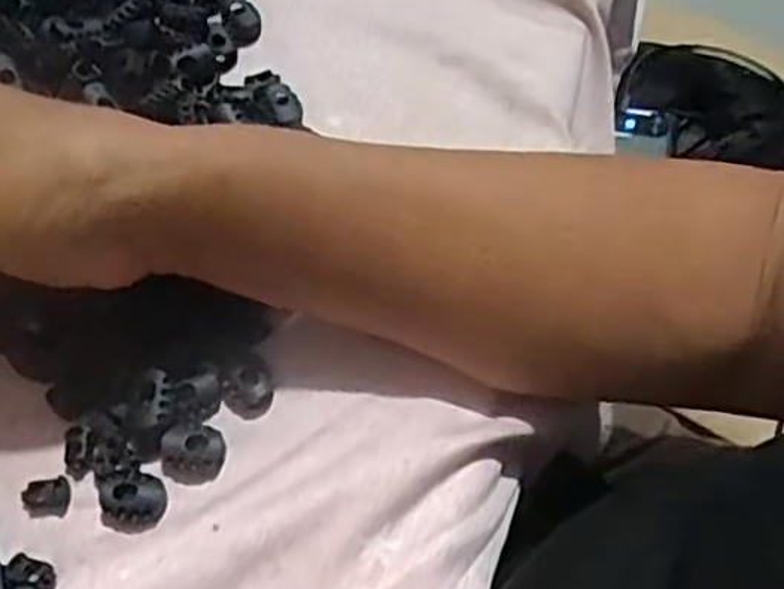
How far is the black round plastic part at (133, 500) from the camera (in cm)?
31.1
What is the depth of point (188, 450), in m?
0.316
